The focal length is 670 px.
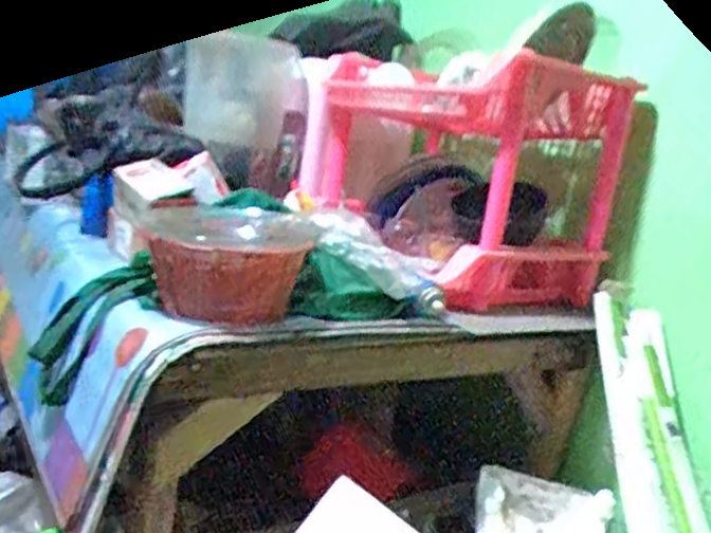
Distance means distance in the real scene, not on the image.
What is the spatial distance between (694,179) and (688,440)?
36.8 cm

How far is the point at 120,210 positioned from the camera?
106.0 cm

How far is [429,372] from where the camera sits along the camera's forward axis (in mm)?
898

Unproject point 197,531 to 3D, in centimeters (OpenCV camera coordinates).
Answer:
(-19.9, 33.3, 84.3)

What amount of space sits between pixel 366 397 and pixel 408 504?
0.243m

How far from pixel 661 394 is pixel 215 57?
82.5cm

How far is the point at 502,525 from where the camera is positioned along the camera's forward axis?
3.059ft

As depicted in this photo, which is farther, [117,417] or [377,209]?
[377,209]

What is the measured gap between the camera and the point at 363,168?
1.242m

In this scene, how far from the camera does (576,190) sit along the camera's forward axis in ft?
3.578

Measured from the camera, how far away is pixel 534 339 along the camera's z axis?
951mm

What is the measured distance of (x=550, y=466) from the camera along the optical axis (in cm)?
110.0

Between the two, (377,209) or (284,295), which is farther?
(377,209)

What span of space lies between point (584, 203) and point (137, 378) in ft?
2.414

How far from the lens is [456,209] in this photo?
105.9cm

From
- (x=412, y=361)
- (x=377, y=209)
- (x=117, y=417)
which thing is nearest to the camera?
(x=117, y=417)

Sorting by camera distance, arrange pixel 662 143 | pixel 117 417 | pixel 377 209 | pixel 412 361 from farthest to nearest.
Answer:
pixel 377 209 → pixel 662 143 → pixel 412 361 → pixel 117 417

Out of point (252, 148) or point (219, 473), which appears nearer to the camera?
point (219, 473)

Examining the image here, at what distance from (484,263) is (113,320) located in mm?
481

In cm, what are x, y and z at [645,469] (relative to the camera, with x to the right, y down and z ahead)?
(38.4, 26.8, 88.6)

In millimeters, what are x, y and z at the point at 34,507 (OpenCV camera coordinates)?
(-480, 360, 1004)

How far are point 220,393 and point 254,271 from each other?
0.456ft

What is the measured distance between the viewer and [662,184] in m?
0.992
